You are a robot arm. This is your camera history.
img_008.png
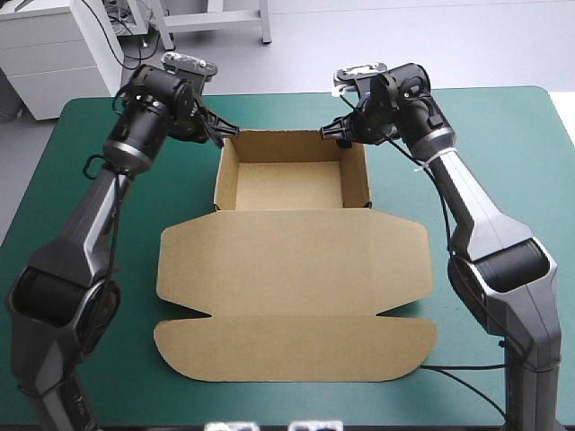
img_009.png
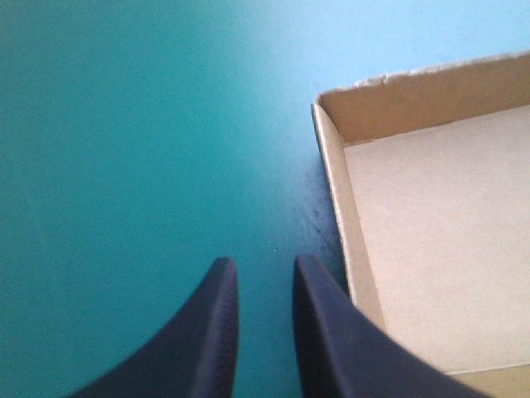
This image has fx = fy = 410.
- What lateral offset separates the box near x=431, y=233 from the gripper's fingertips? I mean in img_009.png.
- right by 125mm
